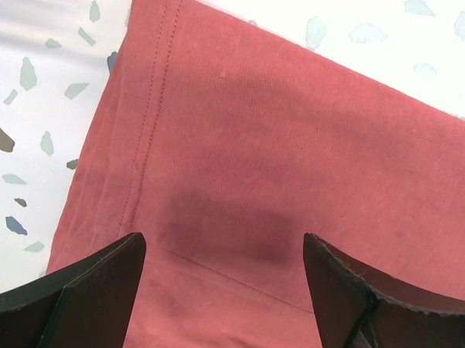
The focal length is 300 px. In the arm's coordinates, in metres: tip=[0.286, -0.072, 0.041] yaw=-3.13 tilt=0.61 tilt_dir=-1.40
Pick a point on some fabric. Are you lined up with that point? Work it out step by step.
Fabric: pixel (235, 143)
Going straight down, the gripper lands at: (229, 220)
Gap right in the image ≈ 0.003 m
Gap up in the image ≈ 0.044 m
Image right, in the arm's axes = (cos(yaw), sin(yaw)) = (cos(-3.13), sin(-3.13)) = (-1.000, -0.012)
Image up, in the arm's axes = (-sin(yaw), cos(yaw)) = (0.012, -1.000)
Move = gap right * image right + gap up * image up = 0.003 * (-1.000, -0.012) + 0.044 * (0.012, -1.000) = (-0.002, -0.044) m
New position = tip + move = (0.286, -0.072) + (-0.002, -0.044) = (0.284, -0.116) m
Distance to move = sqrt((-0.002)^2 + (-0.044)^2) = 0.044 m
Lined up (within 0.02 m)? 0.044 >= 0.02, so no
